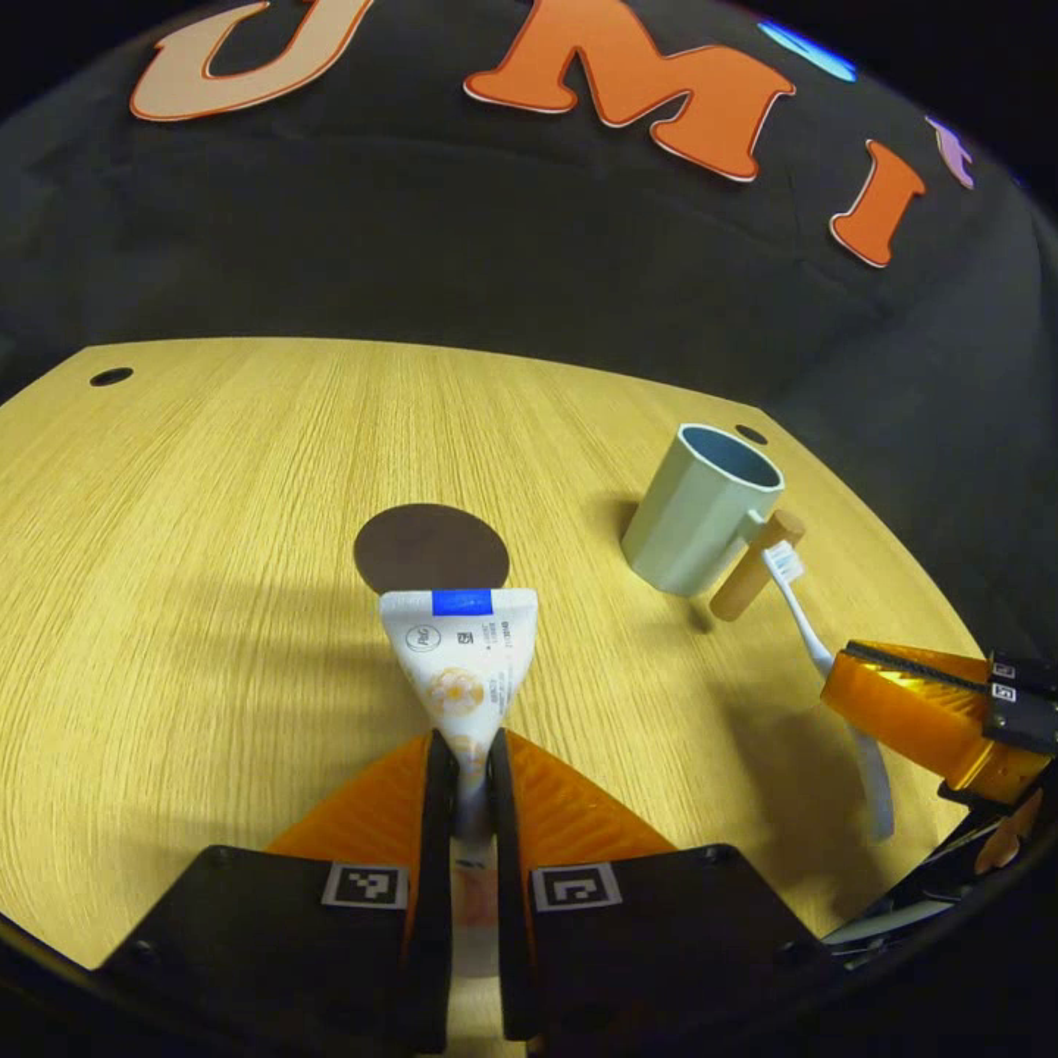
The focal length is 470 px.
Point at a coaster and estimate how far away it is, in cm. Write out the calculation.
Position in the image: (431, 544)
Opposite edges: (353, 550), (504, 543)
Apparent size = √((504 − 353)² + (550 − 543)²) = 151 px
Real size ≈ 9.1 cm
Depth = focal length × real size ÷ apparent size = 470 × 9.1 ÷ 151 = 28.3 cm
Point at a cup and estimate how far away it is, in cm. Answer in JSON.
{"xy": [698, 507], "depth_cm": 24.0}
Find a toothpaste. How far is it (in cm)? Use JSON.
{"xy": [460, 661], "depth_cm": 12.4}
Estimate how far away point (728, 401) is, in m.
0.64
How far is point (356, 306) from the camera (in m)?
0.49
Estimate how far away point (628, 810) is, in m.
0.09
